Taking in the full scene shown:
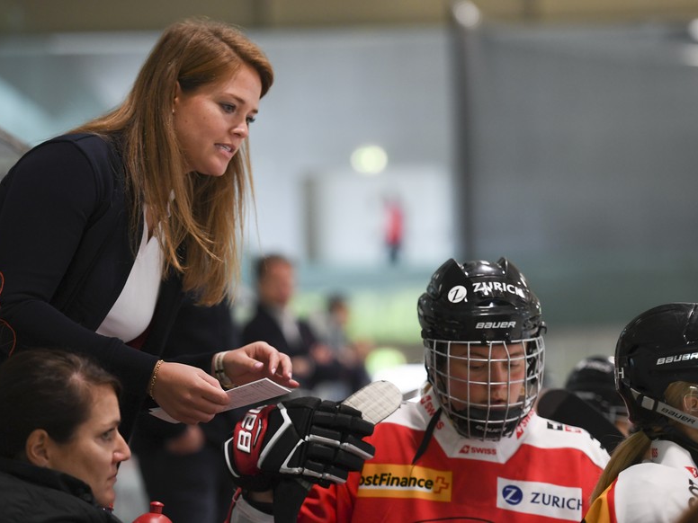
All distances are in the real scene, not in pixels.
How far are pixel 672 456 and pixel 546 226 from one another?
11375 mm

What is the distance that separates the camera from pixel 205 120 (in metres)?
4.33

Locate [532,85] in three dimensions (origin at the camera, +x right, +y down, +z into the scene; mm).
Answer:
(1364, -1304, 15271)

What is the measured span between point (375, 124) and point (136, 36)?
2953 millimetres

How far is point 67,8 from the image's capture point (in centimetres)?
2332

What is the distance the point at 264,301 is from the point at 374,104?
481 inches

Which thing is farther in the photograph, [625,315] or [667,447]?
[625,315]

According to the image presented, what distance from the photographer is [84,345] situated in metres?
3.72

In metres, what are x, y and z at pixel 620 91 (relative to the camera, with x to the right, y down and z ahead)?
(2.00, -1.26, 15.19)

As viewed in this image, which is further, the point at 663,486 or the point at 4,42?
the point at 4,42

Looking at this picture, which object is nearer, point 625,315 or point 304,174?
point 625,315

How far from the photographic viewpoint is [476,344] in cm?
435

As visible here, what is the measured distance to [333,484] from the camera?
14.2ft

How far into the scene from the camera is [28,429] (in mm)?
3455

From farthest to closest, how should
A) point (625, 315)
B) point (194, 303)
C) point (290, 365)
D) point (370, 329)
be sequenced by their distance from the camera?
1. point (370, 329)
2. point (625, 315)
3. point (194, 303)
4. point (290, 365)

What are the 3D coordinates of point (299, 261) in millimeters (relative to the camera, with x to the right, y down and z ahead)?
(-562, 5, 23623)

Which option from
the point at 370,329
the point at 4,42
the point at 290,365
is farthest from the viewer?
the point at 370,329

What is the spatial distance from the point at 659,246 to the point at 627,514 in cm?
1158

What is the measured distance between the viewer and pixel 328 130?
23.8m

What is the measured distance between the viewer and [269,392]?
381cm

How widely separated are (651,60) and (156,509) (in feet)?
39.5

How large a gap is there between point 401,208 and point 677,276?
8653mm

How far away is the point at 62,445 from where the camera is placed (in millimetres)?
3481
